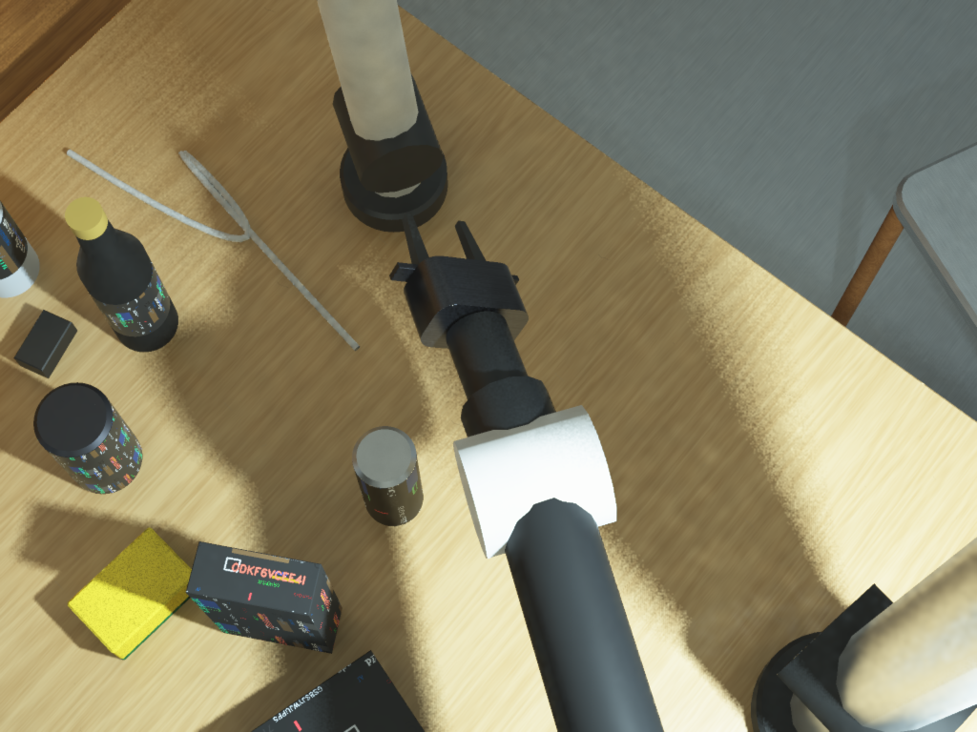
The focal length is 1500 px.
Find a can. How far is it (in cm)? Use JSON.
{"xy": [88, 437], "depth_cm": 124.7}
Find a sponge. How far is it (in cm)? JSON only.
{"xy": [134, 594], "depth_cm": 128.4}
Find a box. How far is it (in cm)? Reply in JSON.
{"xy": [265, 597], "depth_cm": 114.8}
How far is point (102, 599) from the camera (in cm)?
128.2
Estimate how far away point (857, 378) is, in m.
1.392
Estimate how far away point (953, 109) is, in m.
2.509
